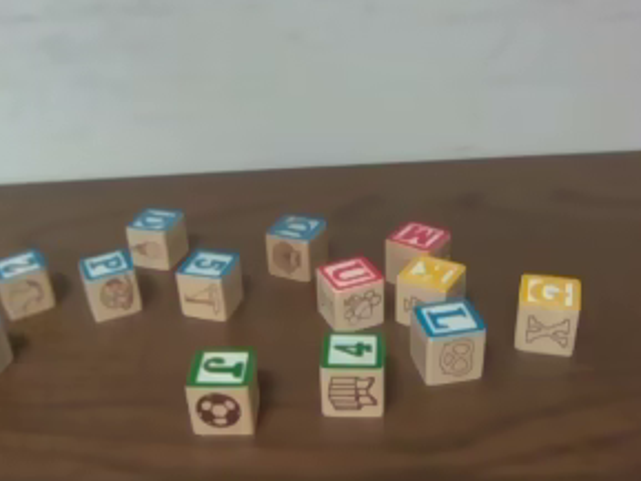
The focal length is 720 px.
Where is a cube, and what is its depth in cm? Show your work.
Location: (222, 386)
Edge pixels: (222, 351), (222, 435)
Size in pixels = 435 − 351 = 84 px
Actual size ≈ 4.0 cm
Distance = focal length × actual size ÷ size in pixels = 720 × 4.0 ÷ 84 = 34.3 cm
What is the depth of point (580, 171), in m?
0.576
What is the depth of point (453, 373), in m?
0.365
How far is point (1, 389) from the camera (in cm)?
39.5
